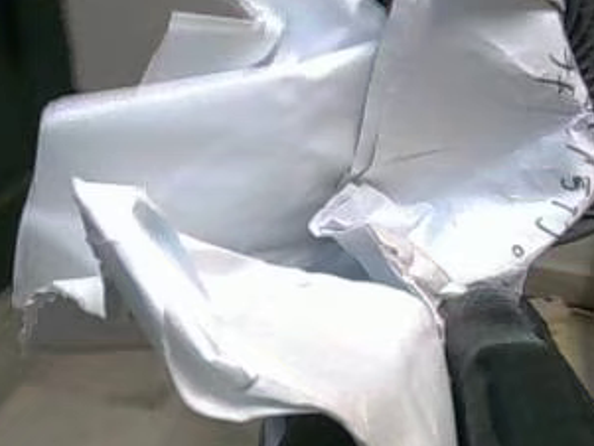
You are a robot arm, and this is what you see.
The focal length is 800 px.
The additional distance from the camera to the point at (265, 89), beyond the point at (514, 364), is 0.031 meters.
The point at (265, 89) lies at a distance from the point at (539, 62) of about 0.033 meters.
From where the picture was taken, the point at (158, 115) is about 0.098 meters away.
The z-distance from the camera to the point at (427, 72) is 0.099 meters.
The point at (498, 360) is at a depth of 0.070 meters.
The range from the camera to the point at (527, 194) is 0.100 meters.
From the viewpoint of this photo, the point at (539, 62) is 0.097 meters away.
